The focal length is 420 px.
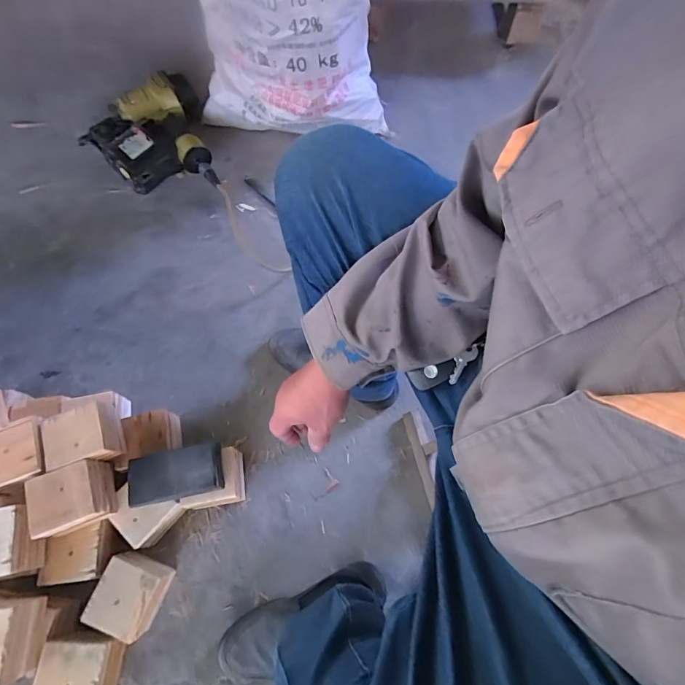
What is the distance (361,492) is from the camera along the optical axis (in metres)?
0.773

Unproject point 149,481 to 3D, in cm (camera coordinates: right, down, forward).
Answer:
(-31.0, 22.2, 67.5)

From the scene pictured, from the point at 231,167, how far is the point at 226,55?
0.240 metres

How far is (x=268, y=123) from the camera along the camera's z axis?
0.985m

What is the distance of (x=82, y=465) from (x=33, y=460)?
0.073 m

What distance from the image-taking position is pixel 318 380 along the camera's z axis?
459 millimetres

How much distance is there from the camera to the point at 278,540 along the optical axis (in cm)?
74.0

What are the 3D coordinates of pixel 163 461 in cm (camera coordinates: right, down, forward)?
(-29.4, 19.4, 68.7)

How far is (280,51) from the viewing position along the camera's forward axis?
805 mm

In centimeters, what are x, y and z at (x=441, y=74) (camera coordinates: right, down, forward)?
(33.3, -90.1, 137.6)

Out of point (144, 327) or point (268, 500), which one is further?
point (144, 327)

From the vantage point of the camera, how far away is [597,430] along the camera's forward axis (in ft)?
0.746

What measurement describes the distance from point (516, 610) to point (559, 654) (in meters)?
0.037

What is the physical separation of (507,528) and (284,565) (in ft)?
1.900

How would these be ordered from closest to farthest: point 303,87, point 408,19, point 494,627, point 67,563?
point 494,627, point 67,563, point 303,87, point 408,19

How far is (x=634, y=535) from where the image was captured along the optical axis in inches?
7.97

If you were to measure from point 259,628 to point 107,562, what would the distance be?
0.872 ft

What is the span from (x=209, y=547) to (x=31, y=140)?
1088 mm

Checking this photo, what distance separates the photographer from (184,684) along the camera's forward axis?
687 millimetres

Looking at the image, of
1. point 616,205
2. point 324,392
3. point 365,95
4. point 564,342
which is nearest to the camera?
point 616,205

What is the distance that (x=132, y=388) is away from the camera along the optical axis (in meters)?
0.841

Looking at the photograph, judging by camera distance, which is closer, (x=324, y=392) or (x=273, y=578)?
(x=324, y=392)
